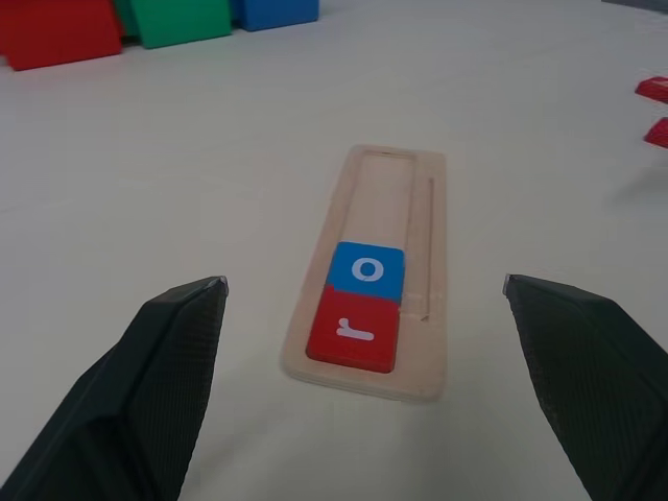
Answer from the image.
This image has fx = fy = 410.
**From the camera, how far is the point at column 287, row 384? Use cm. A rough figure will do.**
about 15 centimetres

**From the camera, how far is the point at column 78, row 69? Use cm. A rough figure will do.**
about 39 centimetres

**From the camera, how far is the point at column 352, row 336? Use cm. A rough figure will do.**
about 15 centimetres

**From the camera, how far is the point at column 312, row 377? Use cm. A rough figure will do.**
about 15 centimetres

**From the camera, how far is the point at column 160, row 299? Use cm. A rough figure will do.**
about 8 centimetres

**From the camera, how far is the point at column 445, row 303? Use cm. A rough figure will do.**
about 17 centimetres

